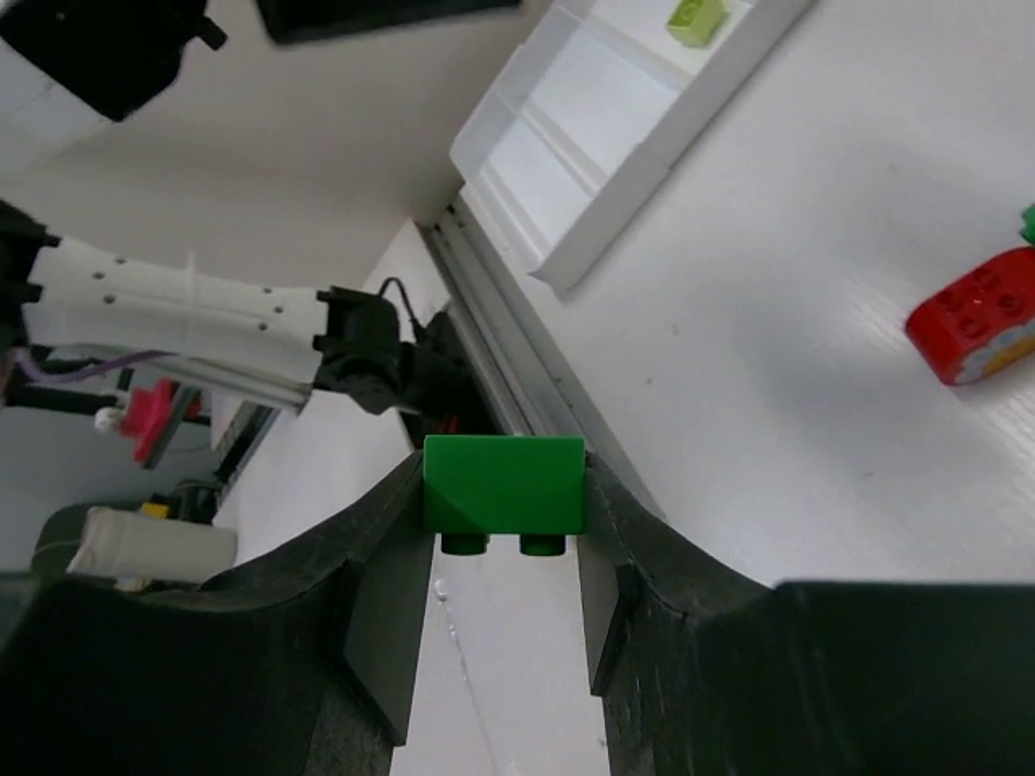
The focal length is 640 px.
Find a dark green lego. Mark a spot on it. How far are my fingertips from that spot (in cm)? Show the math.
Where the fingertips would meet: at (506, 465), depth ≈ 14.9 cm
Dark green lego: at (515, 485), depth ≈ 12.3 cm
Ahead = object depth − fingertip depth = 12.3 − 14.9 = -2.6 cm
Right of the fingertips ≈ 0.3 cm
Down from the fingertips ≈ 0.1 cm
Total distance = √(ahead² + right² + down²) = √((-2.6)² + 0.3² + 0.1²) = 2.6 cm
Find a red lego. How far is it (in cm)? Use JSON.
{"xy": [972, 330], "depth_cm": 27.0}
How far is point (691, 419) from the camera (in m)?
0.412
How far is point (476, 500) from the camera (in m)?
0.122
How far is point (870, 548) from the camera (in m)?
0.311
